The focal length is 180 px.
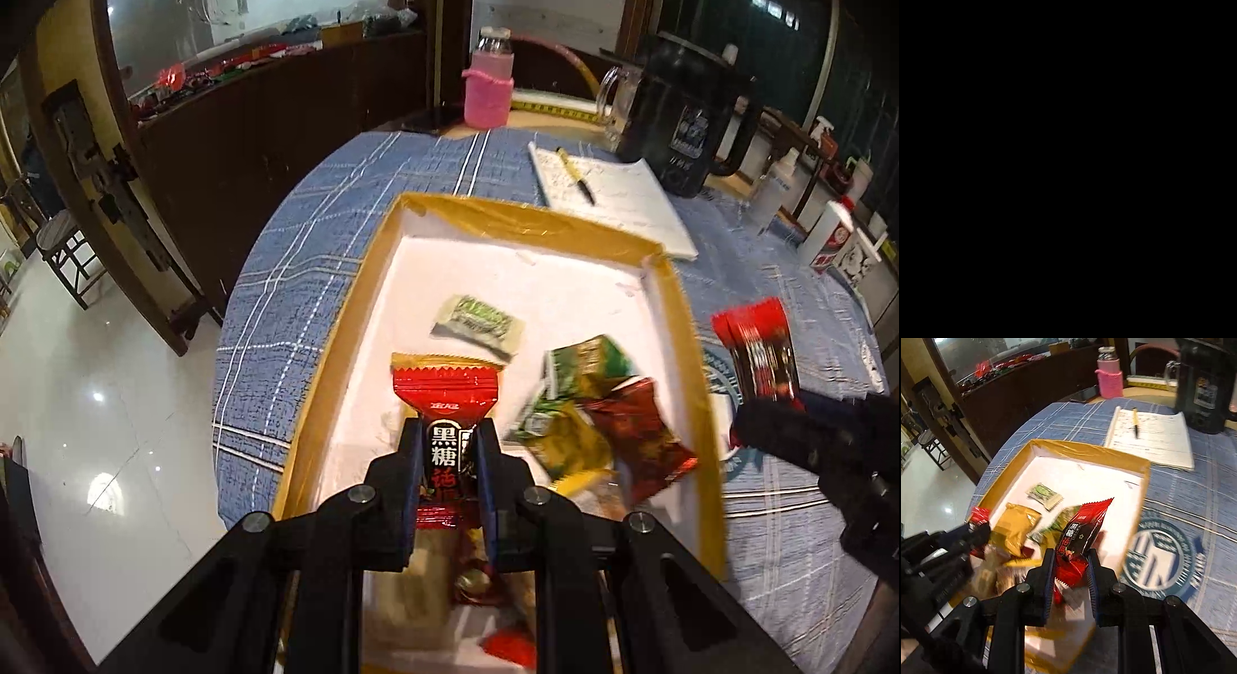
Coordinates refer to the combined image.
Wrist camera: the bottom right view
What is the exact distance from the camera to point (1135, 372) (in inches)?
53.18

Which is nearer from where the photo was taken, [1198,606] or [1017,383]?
[1198,606]

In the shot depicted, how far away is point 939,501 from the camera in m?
1.60

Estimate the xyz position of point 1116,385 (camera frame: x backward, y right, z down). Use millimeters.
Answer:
(-474, 155, -398)

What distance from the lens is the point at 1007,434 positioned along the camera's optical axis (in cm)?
121.6

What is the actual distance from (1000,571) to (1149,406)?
51.8 centimetres

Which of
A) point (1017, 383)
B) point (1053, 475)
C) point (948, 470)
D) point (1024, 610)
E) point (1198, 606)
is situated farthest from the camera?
point (948, 470)

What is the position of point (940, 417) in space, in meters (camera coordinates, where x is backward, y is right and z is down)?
(-0.842, -0.855, -0.592)

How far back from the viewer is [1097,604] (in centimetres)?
7.2

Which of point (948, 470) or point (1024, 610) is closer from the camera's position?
point (1024, 610)

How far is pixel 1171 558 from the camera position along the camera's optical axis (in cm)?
20.3

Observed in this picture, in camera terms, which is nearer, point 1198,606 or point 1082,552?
point 1082,552

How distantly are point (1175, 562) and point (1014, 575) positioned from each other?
0.683 feet

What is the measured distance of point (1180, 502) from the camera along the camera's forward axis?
0.24m

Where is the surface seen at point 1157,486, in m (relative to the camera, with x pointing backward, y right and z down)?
(-0.266, 0.145, -0.032)

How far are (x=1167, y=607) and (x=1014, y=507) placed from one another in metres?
0.25

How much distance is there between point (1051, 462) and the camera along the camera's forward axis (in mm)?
338

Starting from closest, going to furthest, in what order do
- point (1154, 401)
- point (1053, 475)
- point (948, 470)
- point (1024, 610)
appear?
point (1024, 610)
point (1053, 475)
point (1154, 401)
point (948, 470)

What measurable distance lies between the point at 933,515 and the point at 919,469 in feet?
5.08

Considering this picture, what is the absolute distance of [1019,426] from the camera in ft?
4.02

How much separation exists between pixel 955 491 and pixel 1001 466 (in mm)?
1596

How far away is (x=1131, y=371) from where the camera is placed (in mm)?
1333

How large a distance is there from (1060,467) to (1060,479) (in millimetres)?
28
